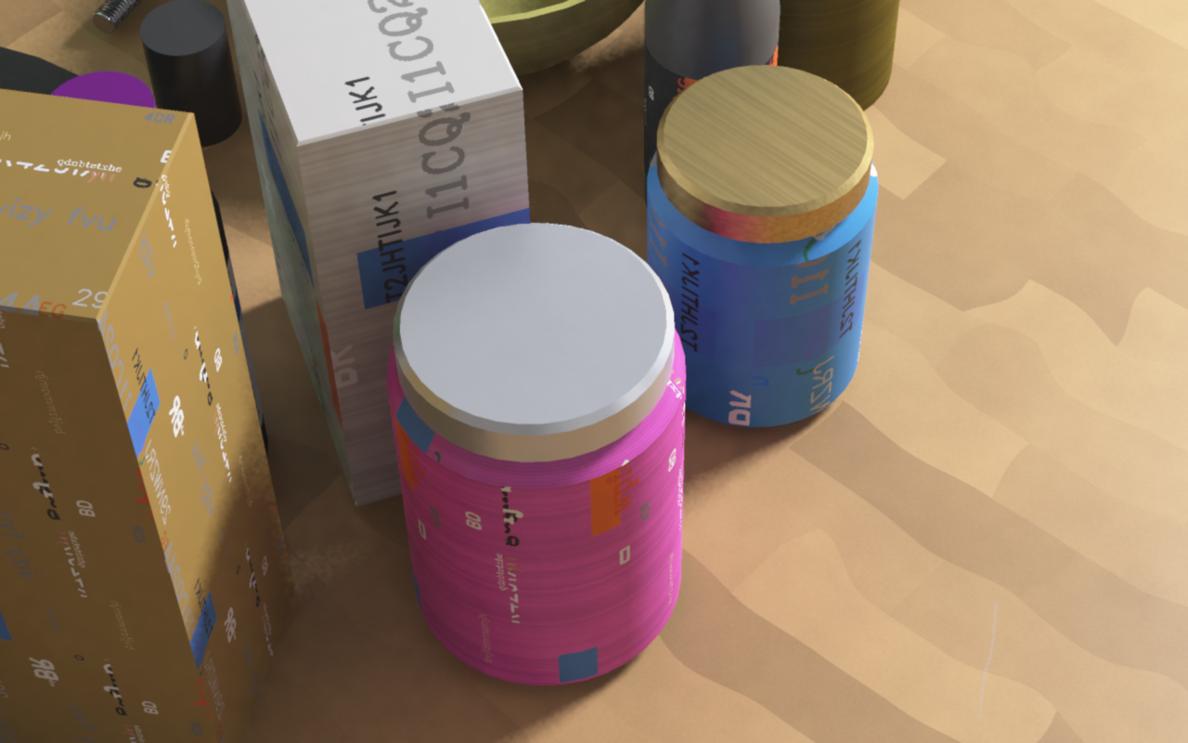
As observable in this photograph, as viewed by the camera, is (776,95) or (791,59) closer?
(776,95)

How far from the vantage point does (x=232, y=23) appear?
652 millimetres

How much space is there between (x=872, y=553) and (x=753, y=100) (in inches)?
5.62

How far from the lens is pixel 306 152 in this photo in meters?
0.574

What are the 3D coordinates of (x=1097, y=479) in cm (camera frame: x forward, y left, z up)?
(69.4, -15.8, -3.4)

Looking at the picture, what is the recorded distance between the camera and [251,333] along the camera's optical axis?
73.9cm

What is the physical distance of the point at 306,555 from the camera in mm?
680

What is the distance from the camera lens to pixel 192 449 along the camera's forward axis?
55.4cm

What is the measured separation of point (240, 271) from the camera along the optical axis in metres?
0.757

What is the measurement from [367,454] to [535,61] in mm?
175

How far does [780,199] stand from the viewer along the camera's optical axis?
2.080 ft

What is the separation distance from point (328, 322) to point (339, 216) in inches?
1.61

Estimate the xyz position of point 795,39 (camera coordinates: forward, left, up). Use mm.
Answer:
(764, -70, 115)

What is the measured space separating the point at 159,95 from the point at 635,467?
29.0 centimetres

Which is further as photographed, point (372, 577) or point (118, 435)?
point (372, 577)

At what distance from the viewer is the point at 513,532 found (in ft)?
1.918

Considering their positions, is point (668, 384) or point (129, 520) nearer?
point (129, 520)
